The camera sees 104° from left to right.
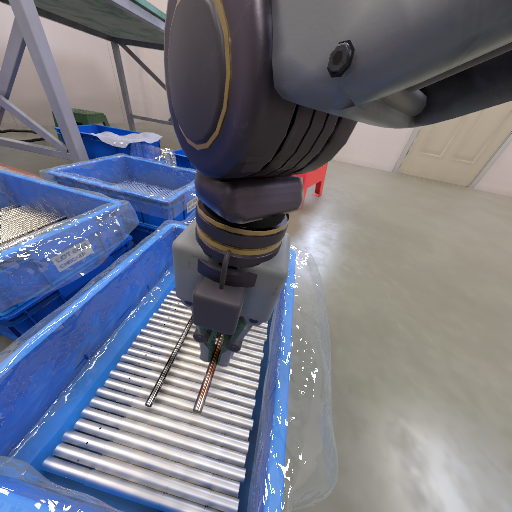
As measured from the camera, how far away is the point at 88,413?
0.239m

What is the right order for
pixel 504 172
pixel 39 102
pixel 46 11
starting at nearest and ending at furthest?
pixel 46 11 < pixel 39 102 < pixel 504 172

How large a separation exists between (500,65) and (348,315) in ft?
1.916

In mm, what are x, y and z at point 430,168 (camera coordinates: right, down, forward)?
(2041, -1024, 2310)

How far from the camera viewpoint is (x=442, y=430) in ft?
1.231

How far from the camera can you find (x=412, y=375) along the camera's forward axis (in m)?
0.451

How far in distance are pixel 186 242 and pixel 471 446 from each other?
61.3 cm

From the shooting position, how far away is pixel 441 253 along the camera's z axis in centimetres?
93.5

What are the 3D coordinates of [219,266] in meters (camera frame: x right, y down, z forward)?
(-0.025, 0.007, 0.133)

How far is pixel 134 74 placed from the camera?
8.350ft

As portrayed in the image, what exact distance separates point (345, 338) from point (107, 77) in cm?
344.8

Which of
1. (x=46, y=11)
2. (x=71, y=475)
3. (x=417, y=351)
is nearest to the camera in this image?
(x=71, y=475)

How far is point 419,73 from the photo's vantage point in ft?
0.125

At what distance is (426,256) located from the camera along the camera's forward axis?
2.929 ft

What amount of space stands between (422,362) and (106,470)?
2.051 feet

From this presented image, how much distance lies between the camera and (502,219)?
1.498m

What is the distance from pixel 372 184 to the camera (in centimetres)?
180.5

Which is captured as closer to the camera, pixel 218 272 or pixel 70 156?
pixel 218 272

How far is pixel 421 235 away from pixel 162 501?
1362 millimetres

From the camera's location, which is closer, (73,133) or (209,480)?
(209,480)

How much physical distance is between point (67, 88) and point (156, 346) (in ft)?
9.763

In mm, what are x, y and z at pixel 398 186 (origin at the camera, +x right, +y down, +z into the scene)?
(1357, -662, 1881)
